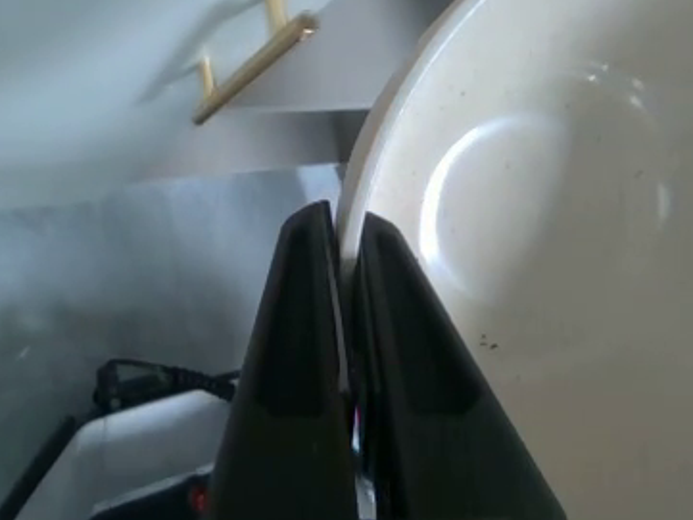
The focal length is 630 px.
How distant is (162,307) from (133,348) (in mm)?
75

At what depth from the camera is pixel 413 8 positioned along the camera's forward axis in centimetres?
72.6

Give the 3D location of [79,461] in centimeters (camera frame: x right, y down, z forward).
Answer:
(-28.3, 21.4, 64.0)

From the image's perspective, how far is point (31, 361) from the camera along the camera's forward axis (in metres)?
0.83

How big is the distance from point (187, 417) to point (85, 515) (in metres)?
0.15

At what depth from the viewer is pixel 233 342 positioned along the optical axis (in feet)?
3.30

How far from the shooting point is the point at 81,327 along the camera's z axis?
0.87 m

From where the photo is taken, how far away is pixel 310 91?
62.9 cm

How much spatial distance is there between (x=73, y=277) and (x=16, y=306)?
0.09m

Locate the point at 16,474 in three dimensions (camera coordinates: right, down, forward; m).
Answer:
(-0.449, 0.293, 0.811)

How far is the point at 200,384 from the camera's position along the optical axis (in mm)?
720

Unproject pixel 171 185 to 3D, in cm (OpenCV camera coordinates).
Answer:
(-27.8, -12.0, 97.3)

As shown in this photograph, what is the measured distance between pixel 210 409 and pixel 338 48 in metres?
0.43

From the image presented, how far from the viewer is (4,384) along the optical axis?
0.81 metres

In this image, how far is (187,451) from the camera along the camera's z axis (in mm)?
706

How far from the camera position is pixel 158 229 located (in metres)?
0.95
